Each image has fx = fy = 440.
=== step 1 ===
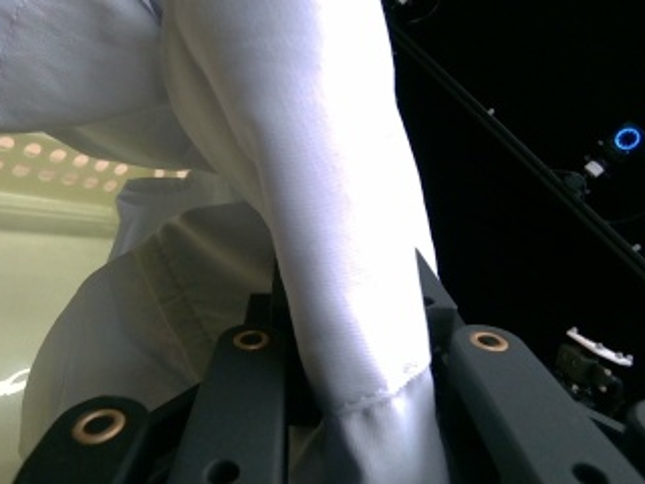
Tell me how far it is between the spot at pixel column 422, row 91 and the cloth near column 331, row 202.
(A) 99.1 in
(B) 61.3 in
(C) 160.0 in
B
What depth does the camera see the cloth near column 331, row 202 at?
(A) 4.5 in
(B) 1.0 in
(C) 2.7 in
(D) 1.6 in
C
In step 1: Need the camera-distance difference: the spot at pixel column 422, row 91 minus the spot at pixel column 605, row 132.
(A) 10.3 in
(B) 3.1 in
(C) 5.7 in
A
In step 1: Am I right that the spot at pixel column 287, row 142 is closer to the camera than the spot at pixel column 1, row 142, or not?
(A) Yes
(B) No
A
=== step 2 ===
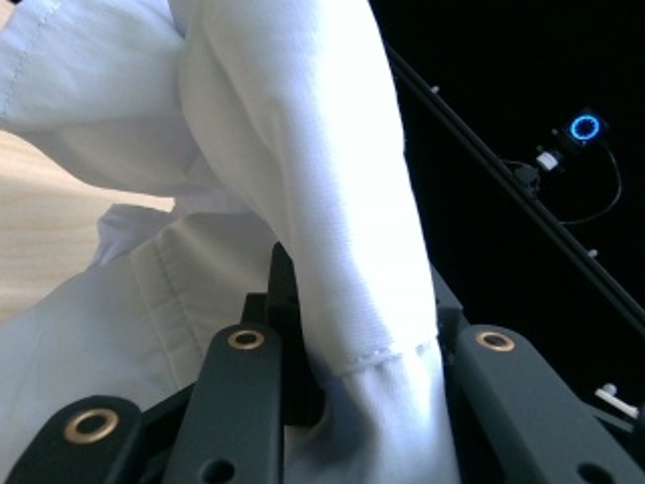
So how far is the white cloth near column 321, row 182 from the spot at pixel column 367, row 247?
0.5 in.
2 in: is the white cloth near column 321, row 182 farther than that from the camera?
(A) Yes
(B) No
A
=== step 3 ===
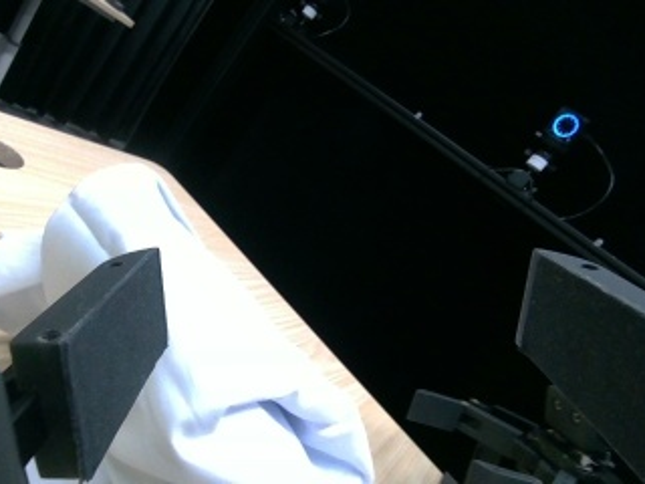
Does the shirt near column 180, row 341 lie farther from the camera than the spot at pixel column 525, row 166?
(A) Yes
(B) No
B
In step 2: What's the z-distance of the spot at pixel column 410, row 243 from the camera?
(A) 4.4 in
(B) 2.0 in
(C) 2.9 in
C
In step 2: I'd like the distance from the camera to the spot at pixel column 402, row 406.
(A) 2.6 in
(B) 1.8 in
A
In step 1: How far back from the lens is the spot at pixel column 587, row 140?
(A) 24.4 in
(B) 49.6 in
B
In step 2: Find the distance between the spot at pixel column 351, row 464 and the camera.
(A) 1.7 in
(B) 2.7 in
B
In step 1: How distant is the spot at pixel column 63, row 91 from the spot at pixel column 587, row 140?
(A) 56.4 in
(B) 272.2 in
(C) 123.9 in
A
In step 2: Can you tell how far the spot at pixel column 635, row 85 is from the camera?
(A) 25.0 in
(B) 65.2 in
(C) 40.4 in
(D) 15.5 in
C
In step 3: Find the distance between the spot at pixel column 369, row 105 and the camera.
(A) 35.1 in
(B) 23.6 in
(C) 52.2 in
C
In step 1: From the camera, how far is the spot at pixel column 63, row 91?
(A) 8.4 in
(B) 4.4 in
B
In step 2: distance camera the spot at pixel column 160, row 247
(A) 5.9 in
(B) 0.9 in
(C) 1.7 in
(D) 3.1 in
A
